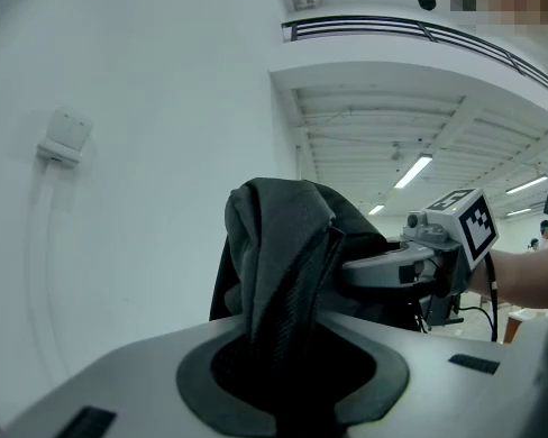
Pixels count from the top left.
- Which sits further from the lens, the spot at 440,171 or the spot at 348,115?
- The spot at 440,171.
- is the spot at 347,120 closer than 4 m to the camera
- Yes.
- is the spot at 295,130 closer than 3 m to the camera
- Yes.
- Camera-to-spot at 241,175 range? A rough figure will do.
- 0.8 m.
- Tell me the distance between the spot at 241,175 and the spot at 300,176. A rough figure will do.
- 1.5 m.
